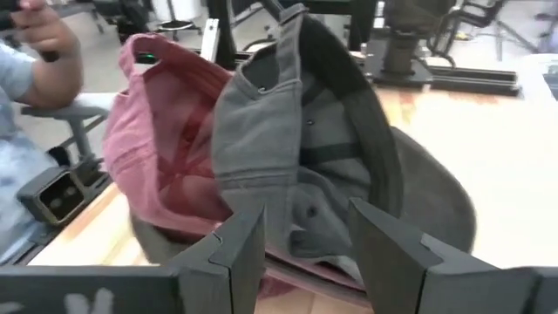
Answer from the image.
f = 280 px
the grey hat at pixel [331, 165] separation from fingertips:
17.1 cm.
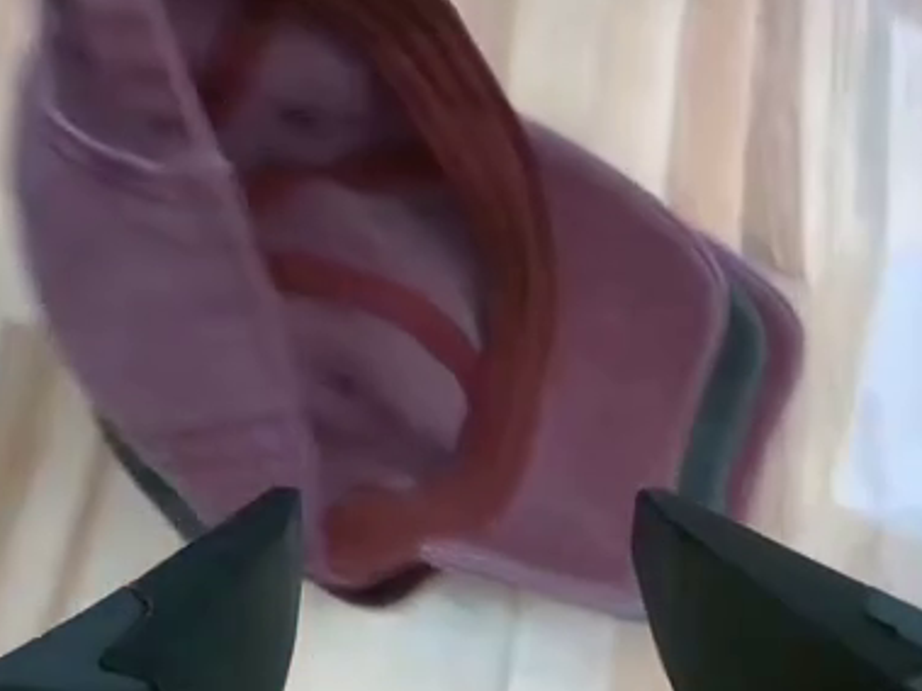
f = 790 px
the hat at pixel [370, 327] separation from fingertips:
16.2 cm.
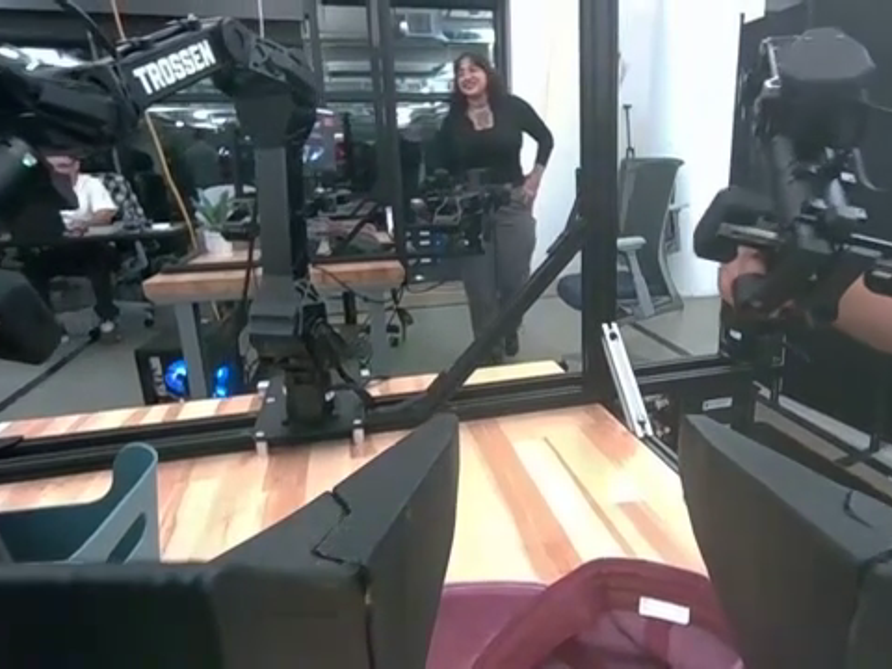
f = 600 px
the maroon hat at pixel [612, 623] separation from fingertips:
31.2 cm.
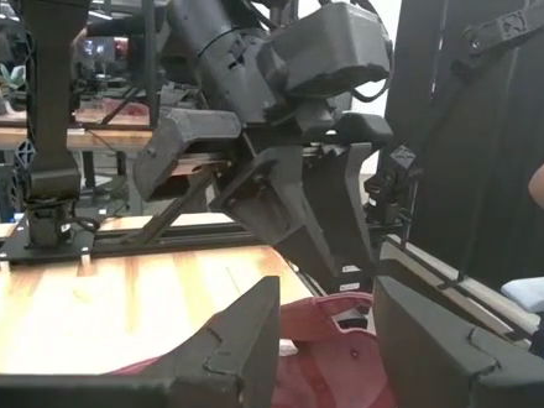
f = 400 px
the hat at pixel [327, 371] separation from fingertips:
21.2 cm.
